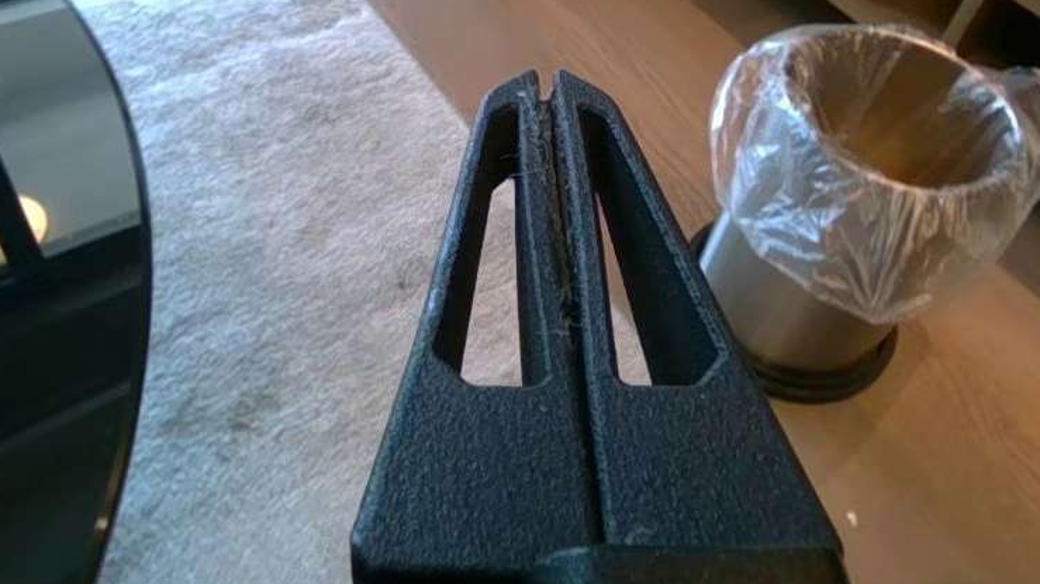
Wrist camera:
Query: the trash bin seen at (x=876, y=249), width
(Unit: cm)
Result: 23
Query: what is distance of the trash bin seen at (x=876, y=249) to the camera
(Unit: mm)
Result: 673
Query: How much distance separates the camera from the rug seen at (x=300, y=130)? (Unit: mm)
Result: 1100
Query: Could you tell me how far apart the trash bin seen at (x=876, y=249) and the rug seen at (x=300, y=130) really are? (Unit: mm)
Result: 663
